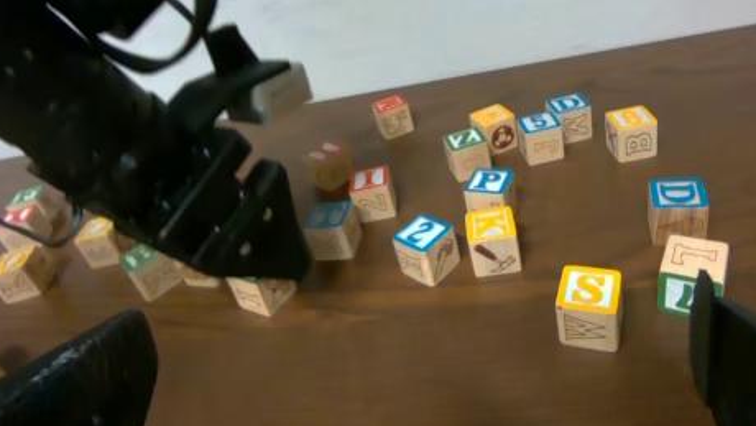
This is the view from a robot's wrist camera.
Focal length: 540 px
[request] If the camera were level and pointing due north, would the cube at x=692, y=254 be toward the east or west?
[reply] east
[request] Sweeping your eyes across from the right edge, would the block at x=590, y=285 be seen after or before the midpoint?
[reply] before
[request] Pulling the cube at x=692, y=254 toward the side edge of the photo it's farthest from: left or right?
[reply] left
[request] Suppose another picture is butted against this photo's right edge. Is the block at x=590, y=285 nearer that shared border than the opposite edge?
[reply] yes
